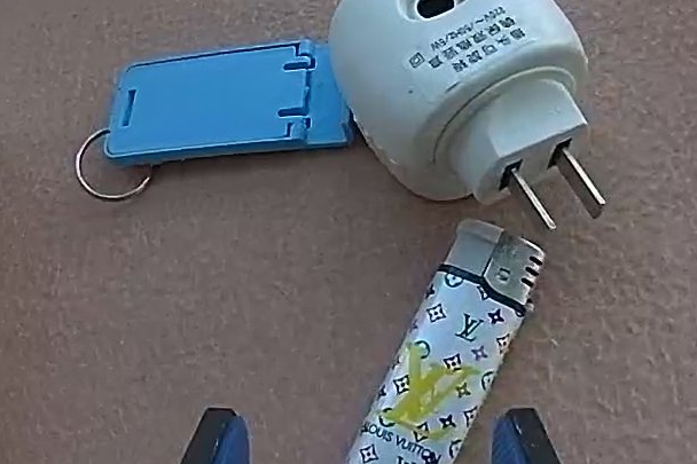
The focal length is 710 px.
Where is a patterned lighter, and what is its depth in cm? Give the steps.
Position in the image: (433, 399)
Endpoints: (387, 370), (478, 414)
Apparent size = sqrt((478 - 387)**2 + (414 - 370)**2) = 101 px
Actual size ~ 2.2 cm
Distance = focal length * actual size / apparent size = 710 * 2.2 / 101 = 15.5 cm
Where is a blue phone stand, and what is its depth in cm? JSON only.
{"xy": [218, 116], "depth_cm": 19.5}
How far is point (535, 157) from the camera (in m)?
0.140
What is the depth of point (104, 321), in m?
0.188
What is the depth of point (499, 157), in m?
0.133
